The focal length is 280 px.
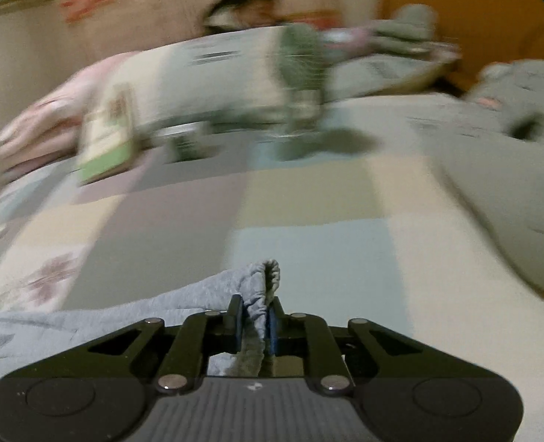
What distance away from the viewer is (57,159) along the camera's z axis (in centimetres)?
84.9

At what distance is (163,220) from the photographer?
1.196 ft

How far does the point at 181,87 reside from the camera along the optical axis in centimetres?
53.0

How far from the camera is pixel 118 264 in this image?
315mm

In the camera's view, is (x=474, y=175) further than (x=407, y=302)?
Yes

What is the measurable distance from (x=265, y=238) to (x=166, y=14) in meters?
2.360

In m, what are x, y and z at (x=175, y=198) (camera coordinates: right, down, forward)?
(-0.145, -0.036, 0.399)

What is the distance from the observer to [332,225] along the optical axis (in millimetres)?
294

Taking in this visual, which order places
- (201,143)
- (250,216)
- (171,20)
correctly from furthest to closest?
(171,20), (201,143), (250,216)

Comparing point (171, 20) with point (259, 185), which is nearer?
point (259, 185)

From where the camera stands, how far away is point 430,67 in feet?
1.734

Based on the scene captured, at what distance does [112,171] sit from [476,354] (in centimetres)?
68.9

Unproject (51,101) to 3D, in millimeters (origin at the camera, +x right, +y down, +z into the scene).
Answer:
(-774, -450, 679)

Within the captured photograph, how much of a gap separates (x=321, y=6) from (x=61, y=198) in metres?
2.112

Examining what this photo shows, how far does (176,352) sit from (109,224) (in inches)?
15.88

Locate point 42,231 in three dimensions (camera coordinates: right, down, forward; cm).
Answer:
(-49.6, 1.4, 44.3)

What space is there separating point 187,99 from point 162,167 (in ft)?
0.522

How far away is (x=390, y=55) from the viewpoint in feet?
1.905

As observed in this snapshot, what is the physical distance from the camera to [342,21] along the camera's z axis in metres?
1.682

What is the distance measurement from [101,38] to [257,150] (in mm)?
2521

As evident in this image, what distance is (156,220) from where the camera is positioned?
36.8cm

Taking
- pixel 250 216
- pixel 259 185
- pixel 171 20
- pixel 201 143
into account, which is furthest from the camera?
pixel 171 20

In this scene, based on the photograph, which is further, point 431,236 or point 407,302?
point 431,236
